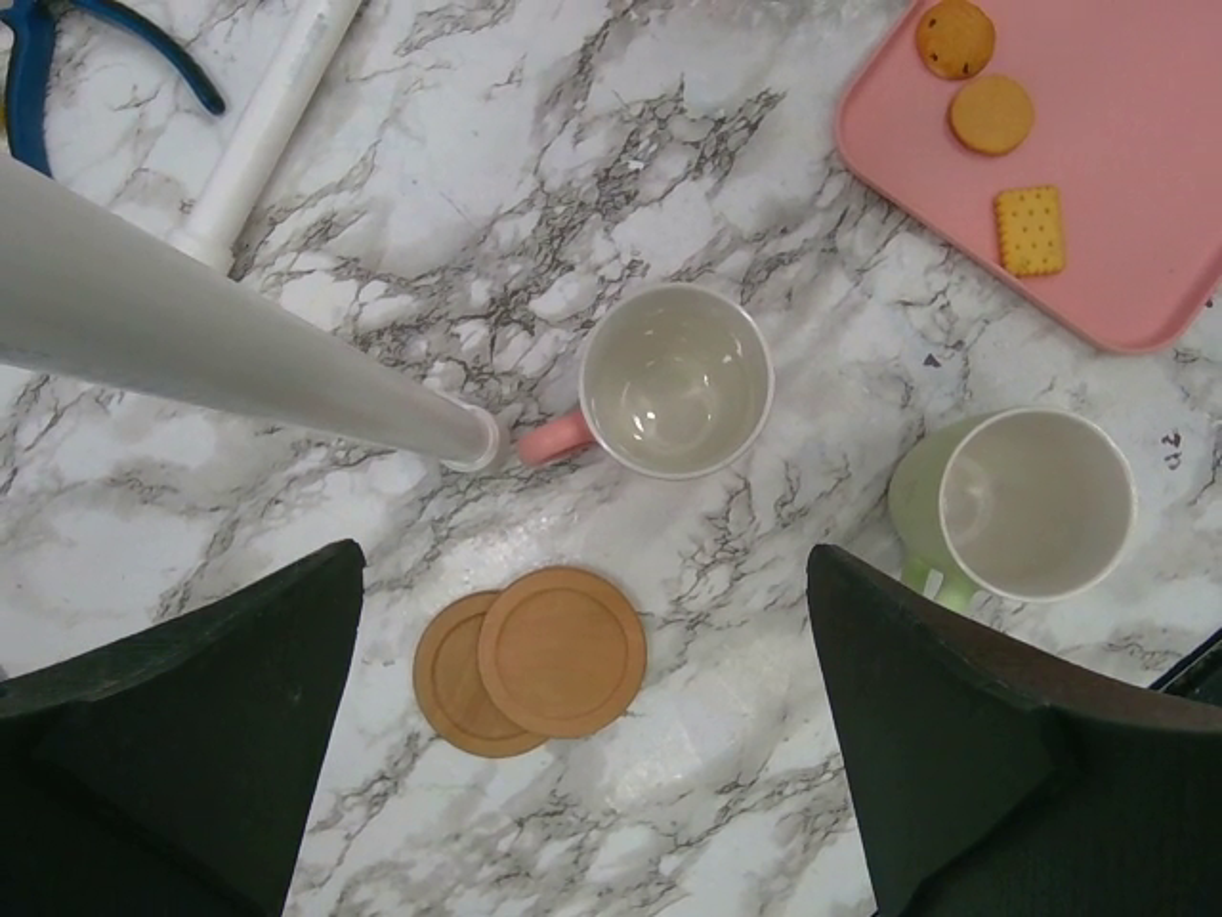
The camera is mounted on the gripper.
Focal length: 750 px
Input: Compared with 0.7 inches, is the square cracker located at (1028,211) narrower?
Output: no
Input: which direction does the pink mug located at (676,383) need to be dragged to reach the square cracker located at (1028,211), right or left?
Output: right
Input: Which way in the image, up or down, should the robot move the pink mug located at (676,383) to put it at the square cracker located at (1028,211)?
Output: up
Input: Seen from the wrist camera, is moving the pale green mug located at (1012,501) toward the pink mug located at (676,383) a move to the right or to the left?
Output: left
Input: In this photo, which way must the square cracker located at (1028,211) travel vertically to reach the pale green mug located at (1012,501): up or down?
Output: down
